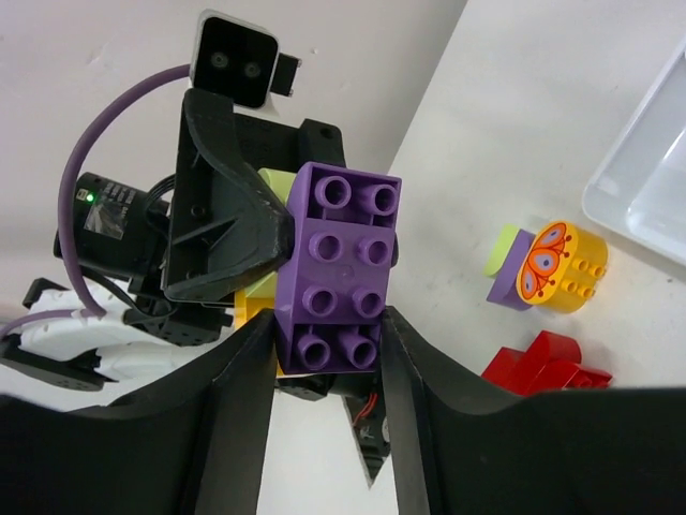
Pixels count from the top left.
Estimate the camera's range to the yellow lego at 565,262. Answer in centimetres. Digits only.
28
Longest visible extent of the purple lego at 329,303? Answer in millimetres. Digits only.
61
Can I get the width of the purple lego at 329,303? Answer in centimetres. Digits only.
3
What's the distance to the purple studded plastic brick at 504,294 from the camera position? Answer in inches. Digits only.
13
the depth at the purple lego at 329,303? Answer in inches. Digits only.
5
